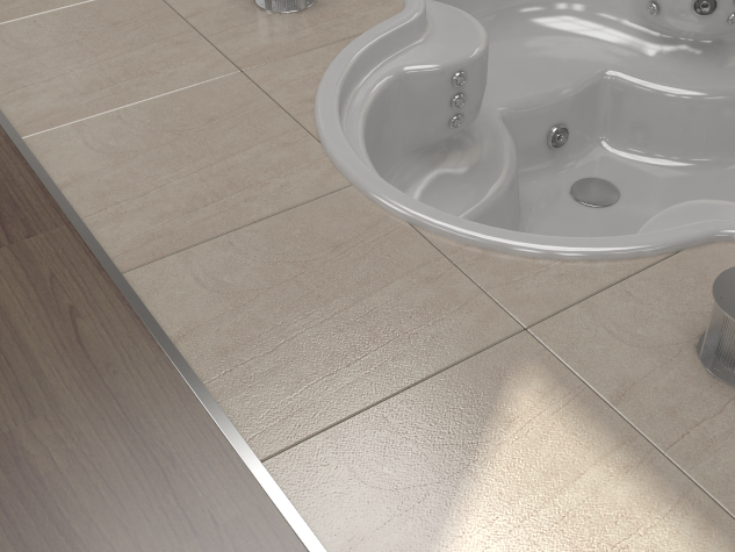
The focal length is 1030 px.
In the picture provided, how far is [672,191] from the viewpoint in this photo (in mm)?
3027

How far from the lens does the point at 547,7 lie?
10.6ft

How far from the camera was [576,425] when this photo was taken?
1.52 m

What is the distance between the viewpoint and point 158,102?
223 cm

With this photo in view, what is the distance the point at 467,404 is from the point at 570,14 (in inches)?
79.6

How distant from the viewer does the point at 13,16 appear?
253 cm

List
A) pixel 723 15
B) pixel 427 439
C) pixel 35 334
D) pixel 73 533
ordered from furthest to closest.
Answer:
pixel 723 15
pixel 35 334
pixel 427 439
pixel 73 533

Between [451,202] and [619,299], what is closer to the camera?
[619,299]

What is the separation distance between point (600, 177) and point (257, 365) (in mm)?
1756

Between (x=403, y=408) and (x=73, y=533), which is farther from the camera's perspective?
(x=403, y=408)

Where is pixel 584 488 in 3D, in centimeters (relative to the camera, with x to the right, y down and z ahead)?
(31, 30, 143)

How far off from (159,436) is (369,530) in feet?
1.16

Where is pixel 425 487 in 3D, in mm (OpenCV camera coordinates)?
(82, 298, 1442)

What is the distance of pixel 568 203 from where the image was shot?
2990 millimetres

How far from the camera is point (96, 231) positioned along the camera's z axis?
190 centimetres

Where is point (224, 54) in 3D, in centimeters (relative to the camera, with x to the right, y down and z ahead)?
(-32, -50, 239)

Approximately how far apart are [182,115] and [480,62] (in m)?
0.75

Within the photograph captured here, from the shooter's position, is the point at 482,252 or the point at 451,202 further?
the point at 451,202

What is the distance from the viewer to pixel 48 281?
180 centimetres

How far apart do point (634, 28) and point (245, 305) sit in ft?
6.35

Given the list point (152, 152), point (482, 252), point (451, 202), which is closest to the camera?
point (482, 252)

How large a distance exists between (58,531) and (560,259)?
931 millimetres

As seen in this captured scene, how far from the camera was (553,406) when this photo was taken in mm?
1549
